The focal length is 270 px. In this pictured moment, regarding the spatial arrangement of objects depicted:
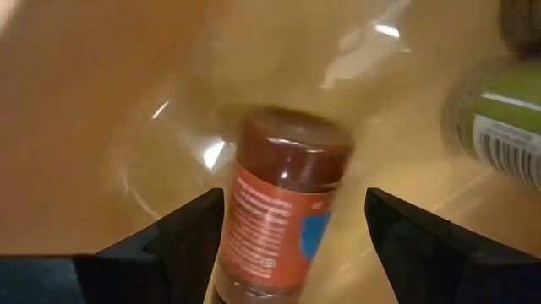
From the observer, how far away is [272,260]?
0.101 meters

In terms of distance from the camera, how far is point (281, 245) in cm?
9.9

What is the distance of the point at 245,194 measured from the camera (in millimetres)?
98

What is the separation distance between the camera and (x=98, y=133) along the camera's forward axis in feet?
0.399

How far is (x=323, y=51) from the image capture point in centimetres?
11.7

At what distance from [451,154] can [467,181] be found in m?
0.019

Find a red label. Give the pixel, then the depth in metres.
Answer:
(279, 211), 0.094 metres

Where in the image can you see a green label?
(499,118)

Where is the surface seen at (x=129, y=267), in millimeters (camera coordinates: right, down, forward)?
(-25, 20, 48)

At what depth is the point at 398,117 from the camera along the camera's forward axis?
0.431ft

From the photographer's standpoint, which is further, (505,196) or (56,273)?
(505,196)

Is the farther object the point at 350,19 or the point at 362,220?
the point at 362,220

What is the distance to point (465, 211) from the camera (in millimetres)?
150

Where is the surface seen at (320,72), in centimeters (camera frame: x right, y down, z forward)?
(2.1, -3.7, 12.2)

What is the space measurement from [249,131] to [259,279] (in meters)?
0.056

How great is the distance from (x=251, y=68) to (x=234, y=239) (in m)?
0.072

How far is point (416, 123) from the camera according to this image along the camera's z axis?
0.132 meters

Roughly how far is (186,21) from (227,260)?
9.6cm

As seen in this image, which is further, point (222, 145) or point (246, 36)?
point (222, 145)
